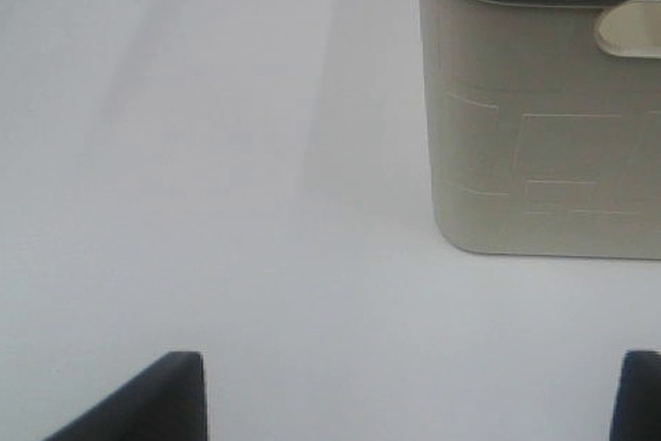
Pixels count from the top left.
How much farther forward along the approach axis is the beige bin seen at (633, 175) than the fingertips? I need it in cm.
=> About 24.4 cm along the axis.
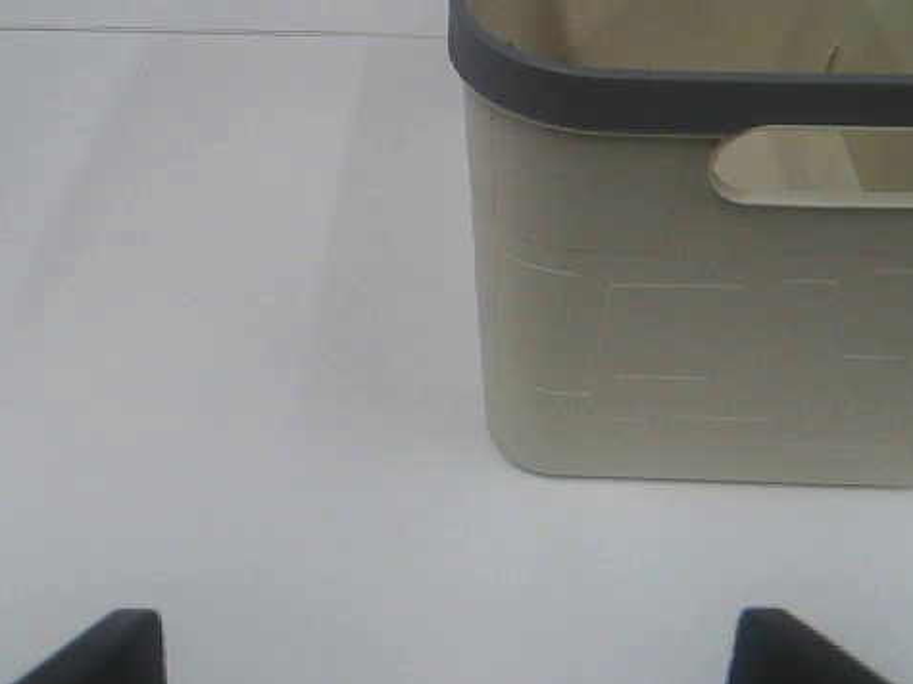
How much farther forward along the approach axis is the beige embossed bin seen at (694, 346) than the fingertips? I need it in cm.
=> About 23.9 cm along the axis.
